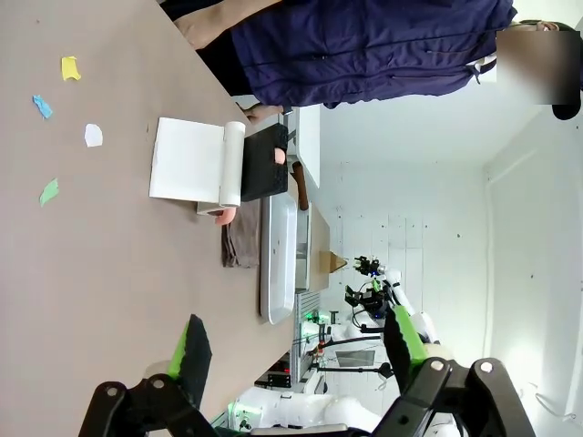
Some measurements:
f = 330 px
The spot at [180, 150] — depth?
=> Roughly 37.9 centimeters
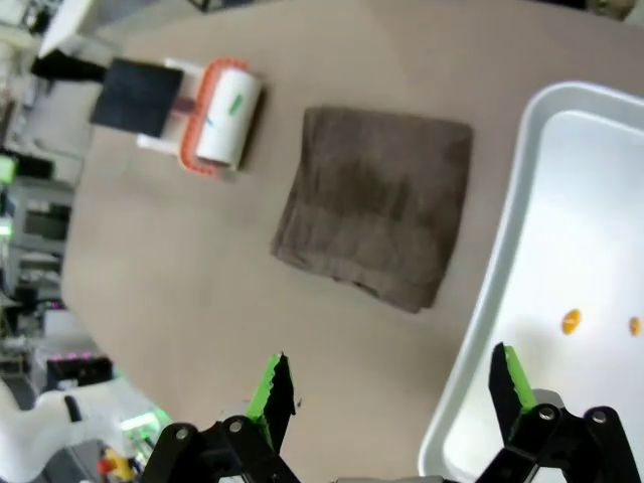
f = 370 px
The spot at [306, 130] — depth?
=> Roughly 34.0 centimeters
